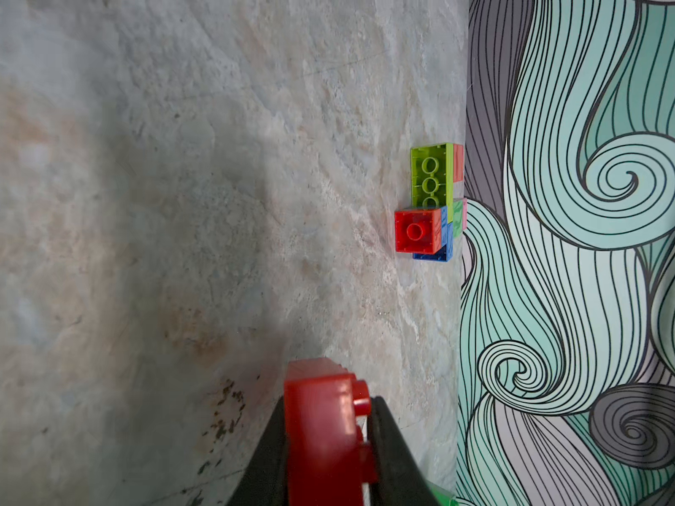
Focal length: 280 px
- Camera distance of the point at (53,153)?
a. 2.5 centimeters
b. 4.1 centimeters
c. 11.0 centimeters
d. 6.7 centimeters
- d
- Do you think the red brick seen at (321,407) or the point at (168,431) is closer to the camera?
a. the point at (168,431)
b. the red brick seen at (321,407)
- b
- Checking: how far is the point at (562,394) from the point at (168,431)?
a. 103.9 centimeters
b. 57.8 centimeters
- b
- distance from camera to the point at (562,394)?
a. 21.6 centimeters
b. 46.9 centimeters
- b
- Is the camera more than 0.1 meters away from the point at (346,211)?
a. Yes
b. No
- a
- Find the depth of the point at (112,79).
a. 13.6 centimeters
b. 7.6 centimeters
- b
